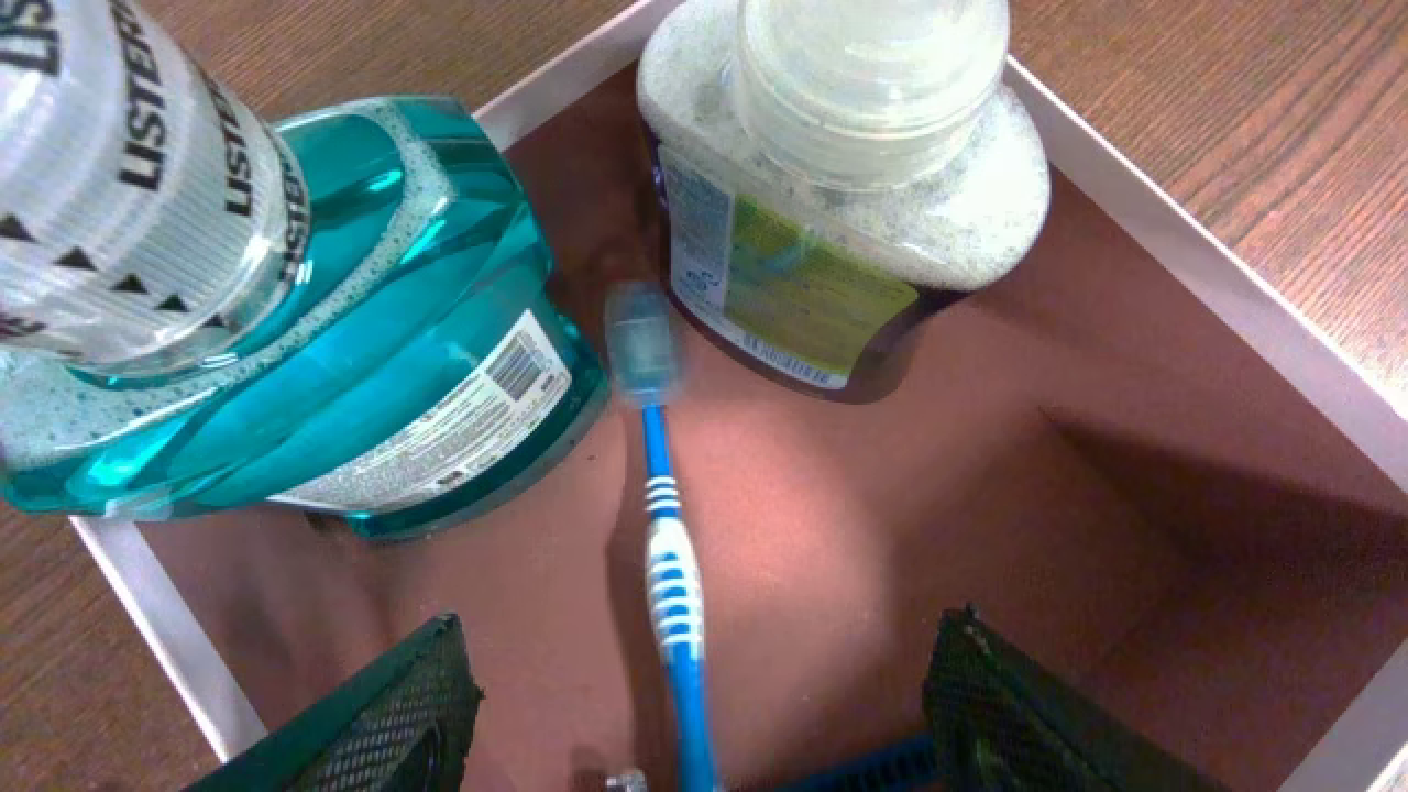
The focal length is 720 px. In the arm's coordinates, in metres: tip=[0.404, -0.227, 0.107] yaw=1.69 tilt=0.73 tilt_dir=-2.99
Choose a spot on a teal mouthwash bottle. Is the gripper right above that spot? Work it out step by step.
Teal mouthwash bottle: pixel (377, 331)
Where the gripper would land: (711, 622)
Gap right in the image ≈ -0.042 m
Gap up in the image ≈ 0.040 m
Image right, in the arm's axes = (cos(yaw), sin(yaw)) = (cos(1.69), sin(1.69)) = (-0.119, 0.993)
Image up, in the arm's axes = (-sin(yaw), cos(yaw)) = (-0.993, -0.119)
Move = gap right × image right + gap up × image up = -0.042 × (-0.119, 0.993) + 0.040 × (-0.993, -0.119) = (-0.035, -0.046) m
Target = tip + move = (0.404, -0.227) + (-0.035, -0.046) = (0.369, -0.273) m
Distance to move = √((-0.035)² + (-0.046)²) = 0.058 m
Lined up (within 0.02 m)? 0.058 ≥ 0.02, so no
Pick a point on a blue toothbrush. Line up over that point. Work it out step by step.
Blue toothbrush: pixel (665, 529)
Where the gripper would land: (711, 622)
Gap right in the image ≈ -0.013 m
Gap up in the image ≈ 0.026 m
Image right, in the arm's axes = (cos(yaw), sin(yaw)) = (cos(1.69), sin(1.69)) = (-0.119, 0.993)
Image up, in the arm's axes = (-sin(yaw), cos(yaw)) = (-0.993, -0.119)
Move = gap right × image right + gap up × image up = -0.013 × (-0.119, 0.993) + 0.026 × (-0.993, -0.119) = (-0.024, -0.016) m
Target = tip + move = (0.404, -0.227) + (-0.024, -0.016) = (0.380, -0.243) m
Distance to move = √((-0.024)² + (-0.016)²) = 0.029 m
Lined up to begin with (within 0.02 m)? 0.029 ≥ 0.02, so no
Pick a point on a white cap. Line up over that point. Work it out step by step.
White cap: pixel (872, 84)
Where the gripper would land: (711, 622)
Gap right in the image ≈ 0.025 m
Gap up in the image ≈ 0.079 m
Image right, in the arm's axes = (cos(yaw), sin(yaw)) = (cos(1.69), sin(1.69)) = (-0.119, 0.993)
Image up, in the arm's axes = (-sin(yaw), cos(yaw)) = (-0.993, -0.119)
Move = gap right × image right + gap up × image up = 0.025 × (-0.119, 0.993) + 0.079 × (-0.993, -0.119) = (-0.081, 0.015) m
Target = tip + move = (0.404, -0.227) + (-0.081, 0.015) = (0.323, -0.212) m
Distance to move = √((-0.081)² + 0.015²) = 0.082 m
Lined up to begin with (within 0.02 m)? 0.082 ≥ 0.02, so no
